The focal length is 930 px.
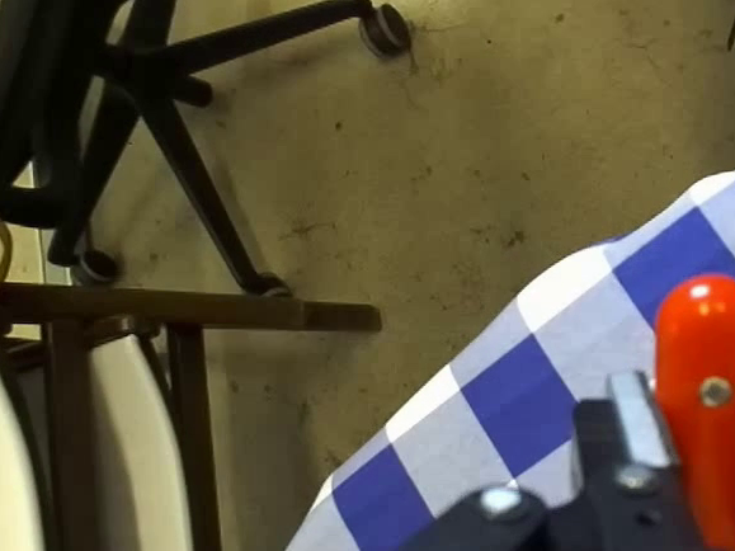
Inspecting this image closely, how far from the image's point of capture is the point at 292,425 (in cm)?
150.5

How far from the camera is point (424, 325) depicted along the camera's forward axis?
1366mm

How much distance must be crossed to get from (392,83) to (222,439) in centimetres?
64.9

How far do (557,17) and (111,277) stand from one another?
0.95 metres

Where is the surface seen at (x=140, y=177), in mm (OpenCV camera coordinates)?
(-400, -175, 1783)

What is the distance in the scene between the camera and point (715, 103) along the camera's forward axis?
3.708 feet

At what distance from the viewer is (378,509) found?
0.41 meters

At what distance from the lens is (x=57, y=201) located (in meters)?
1.22

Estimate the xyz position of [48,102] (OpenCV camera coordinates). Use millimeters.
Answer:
(-368, -202, 1189)

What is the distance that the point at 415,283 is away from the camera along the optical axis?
1383mm

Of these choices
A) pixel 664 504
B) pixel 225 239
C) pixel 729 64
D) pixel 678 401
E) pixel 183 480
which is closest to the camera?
pixel 664 504

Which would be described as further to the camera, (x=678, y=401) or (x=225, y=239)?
(x=225, y=239)

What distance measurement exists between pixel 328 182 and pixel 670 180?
56.8 centimetres

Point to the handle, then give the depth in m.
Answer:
(710, 347), 0.148 m

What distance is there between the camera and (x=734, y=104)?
111.6cm

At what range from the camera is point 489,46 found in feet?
4.43

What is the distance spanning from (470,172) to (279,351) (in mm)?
440

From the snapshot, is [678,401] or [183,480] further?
[183,480]
